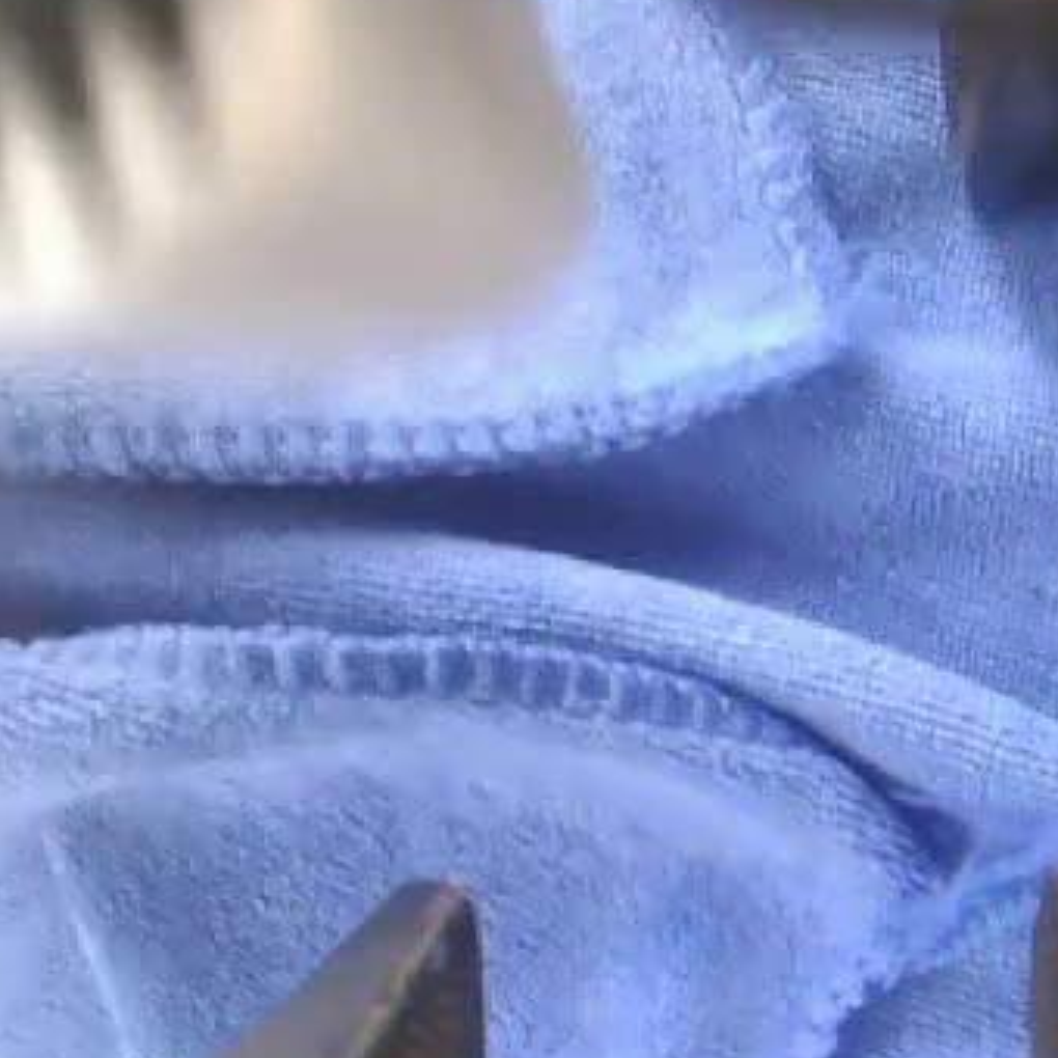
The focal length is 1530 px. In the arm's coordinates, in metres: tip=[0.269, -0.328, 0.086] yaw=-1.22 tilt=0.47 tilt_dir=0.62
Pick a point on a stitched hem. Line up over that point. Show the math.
Stitched hem: pixel (813, 1056)
Going straight down, the gripper lands at: (808, 909)
Offset right in the picture ≈ 0.000 m
Offset up in the picture ≈ -0.016 m
Picture right, in the arm's axes = (cos(yaw), sin(yaw)) = (cos(-1.22), sin(-1.22)) = (0.344, -0.939)
Picture up, in the arm's axes = (-sin(yaw), cos(yaw)) = (0.939, 0.344)
Move = offset right · picture right + offset up · picture up = 0.000 · (0.344, -0.939) + (-0.016) · (0.939, 0.344) = (-0.015, -0.006) m
New position = tip + move = (0.269, -0.328) + (-0.015, -0.006) = (0.254, -0.334) m
Distance to move = √((-0.015)² + (-0.006)²) = 0.016 m
Lined up before moving (within 0.02 m)? 0.016 < 0.02, so yes
